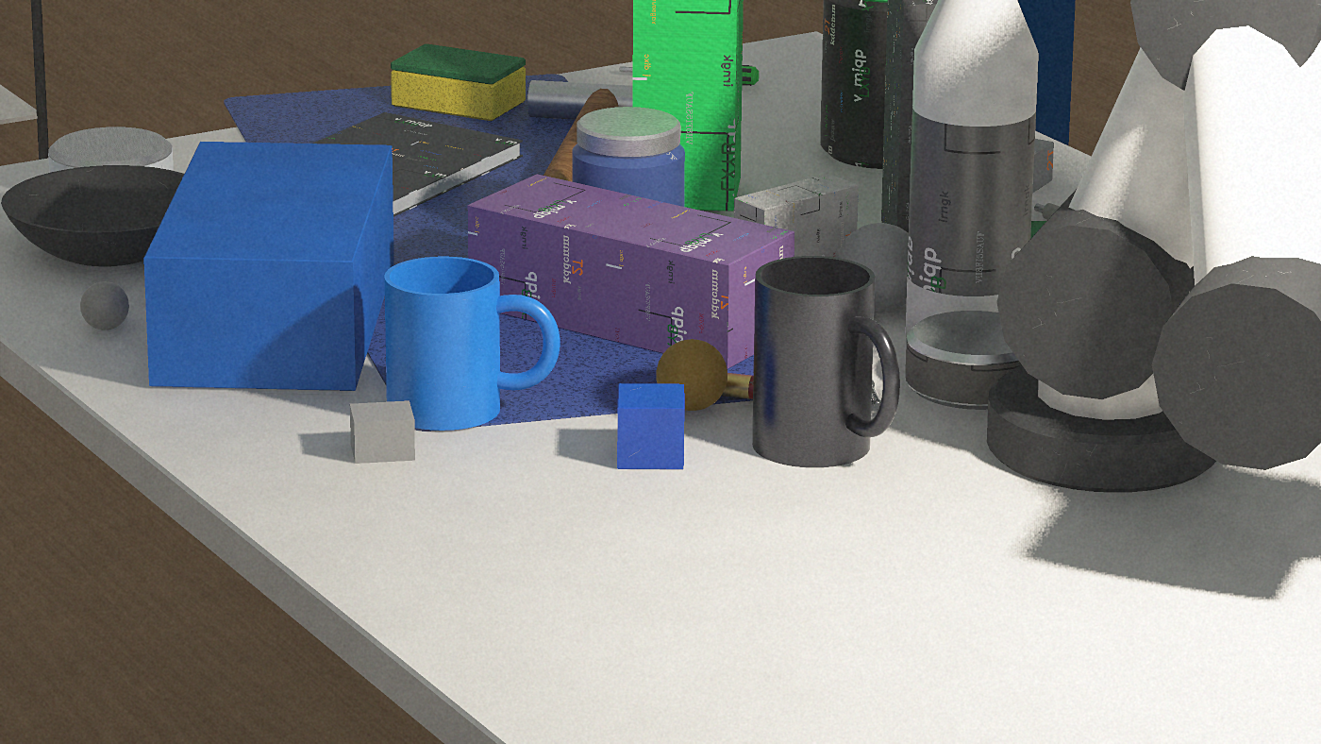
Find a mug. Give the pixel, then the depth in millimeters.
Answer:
[454,341], 2355 millimeters

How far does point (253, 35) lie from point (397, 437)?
10.638ft

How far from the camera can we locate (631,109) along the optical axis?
262.4cm

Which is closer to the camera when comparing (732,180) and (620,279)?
(620,279)

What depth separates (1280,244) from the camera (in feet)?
7.013

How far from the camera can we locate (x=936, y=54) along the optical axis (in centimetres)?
244.1

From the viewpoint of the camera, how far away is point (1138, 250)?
224.7 cm

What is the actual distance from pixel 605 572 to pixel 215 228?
0.409 meters

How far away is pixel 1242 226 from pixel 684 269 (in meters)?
0.435

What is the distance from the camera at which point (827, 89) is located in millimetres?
2843

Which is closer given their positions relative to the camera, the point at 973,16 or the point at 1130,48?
the point at 973,16

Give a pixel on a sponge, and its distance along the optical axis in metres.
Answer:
(458, 82), 2.933 metres

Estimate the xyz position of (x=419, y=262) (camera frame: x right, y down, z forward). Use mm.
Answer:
(-144, -66, 2400)

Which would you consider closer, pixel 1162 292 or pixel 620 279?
pixel 1162 292

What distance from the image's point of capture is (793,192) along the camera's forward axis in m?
2.561

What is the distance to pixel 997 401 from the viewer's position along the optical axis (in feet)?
7.660

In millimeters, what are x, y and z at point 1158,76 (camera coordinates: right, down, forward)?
(276, -164, 2231)

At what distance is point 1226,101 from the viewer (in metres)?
2.171

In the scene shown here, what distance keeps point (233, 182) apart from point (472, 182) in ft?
0.985
